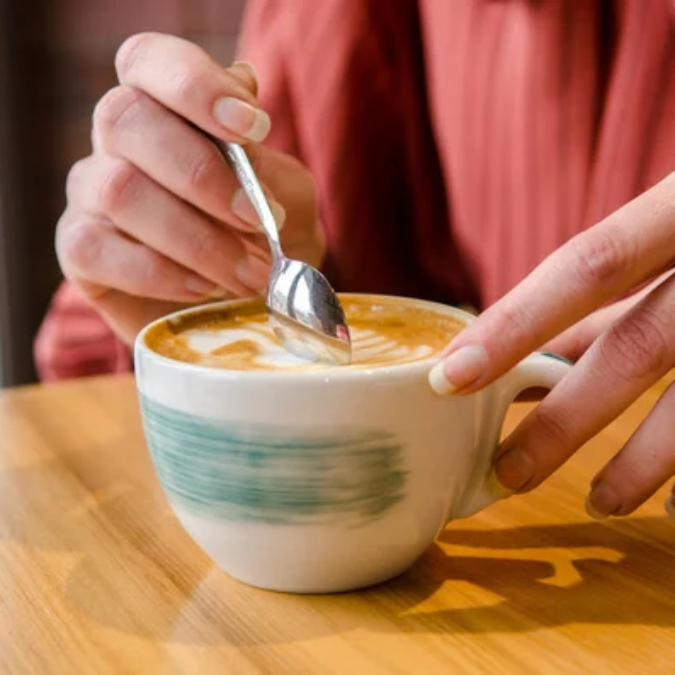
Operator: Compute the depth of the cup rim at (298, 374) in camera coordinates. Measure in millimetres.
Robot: 436 millimetres
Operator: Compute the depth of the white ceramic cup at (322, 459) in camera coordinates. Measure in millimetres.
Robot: 442 millimetres
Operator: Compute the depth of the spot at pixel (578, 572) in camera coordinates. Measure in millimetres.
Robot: 479 millimetres
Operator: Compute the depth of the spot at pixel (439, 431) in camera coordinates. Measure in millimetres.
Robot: 454 millimetres
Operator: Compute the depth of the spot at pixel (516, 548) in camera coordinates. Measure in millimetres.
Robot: 497 millimetres
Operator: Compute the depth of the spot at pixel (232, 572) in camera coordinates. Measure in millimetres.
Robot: 475 millimetres
